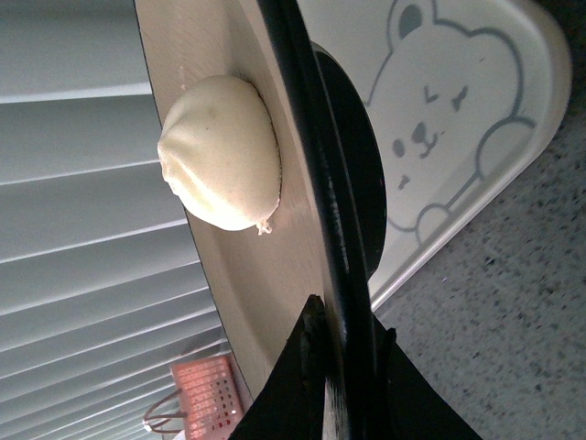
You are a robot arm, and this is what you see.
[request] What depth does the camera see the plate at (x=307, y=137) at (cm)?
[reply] 6
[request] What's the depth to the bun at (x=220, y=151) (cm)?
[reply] 13
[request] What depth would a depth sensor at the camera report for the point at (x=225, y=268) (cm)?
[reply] 25
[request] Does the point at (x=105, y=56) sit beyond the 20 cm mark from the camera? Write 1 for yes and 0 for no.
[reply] 1
